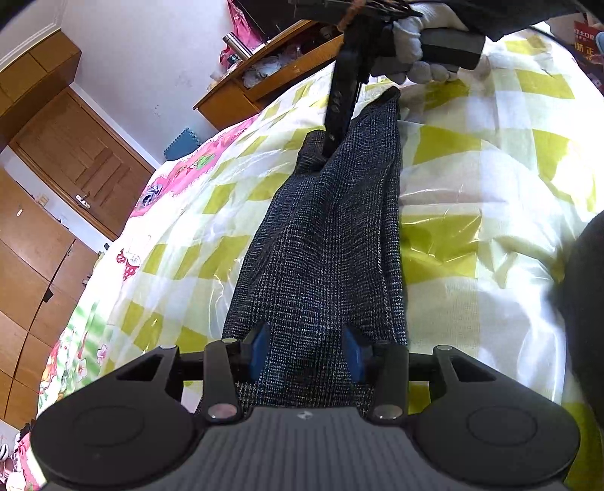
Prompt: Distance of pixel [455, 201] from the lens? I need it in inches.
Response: I'd say 5.8 inches.

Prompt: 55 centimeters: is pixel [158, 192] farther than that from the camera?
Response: Yes

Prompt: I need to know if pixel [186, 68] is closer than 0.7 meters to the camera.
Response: No

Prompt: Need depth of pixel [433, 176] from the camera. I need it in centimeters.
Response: Looks like 16.8 centimeters.

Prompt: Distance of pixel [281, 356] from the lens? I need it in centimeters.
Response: The camera is 14.5 centimeters from pixel [281, 356].

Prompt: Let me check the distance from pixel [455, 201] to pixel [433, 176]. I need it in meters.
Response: Around 0.029 meters, point to point.

